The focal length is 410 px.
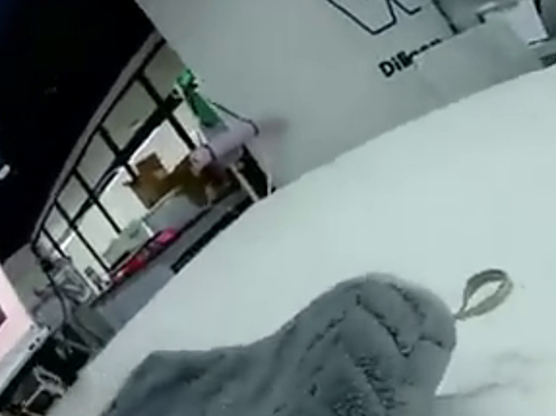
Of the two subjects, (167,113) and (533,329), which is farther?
(167,113)

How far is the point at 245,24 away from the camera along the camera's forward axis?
2529mm

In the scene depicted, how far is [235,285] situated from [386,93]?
2.176m

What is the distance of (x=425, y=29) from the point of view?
2.132 m

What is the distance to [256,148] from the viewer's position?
2845mm

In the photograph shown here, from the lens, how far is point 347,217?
477mm

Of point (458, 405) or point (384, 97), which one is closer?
point (458, 405)

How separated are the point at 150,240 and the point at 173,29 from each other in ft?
5.024

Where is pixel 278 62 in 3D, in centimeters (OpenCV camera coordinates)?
(-1.2, -97.2, 257.3)

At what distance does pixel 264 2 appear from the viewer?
2.431 meters

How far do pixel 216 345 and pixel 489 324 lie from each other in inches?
10.45

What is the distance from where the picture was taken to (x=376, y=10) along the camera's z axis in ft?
7.228

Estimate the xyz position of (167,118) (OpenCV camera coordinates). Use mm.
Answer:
(-1090, -934, 3930)

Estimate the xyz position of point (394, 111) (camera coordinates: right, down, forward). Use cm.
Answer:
(69.8, -63.2, 242.7)

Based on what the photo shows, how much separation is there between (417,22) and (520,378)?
8.004ft

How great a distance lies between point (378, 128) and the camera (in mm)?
2510

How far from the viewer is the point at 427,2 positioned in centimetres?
205.3

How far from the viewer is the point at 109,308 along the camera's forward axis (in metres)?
2.352

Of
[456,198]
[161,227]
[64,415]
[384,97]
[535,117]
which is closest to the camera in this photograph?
[456,198]

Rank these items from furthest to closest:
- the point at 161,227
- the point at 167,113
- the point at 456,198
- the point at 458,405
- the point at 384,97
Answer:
the point at 167,113 → the point at 161,227 → the point at 384,97 → the point at 456,198 → the point at 458,405

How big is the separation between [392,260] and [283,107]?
8.154ft

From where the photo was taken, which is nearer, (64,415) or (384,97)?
(64,415)

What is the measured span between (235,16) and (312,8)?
519mm
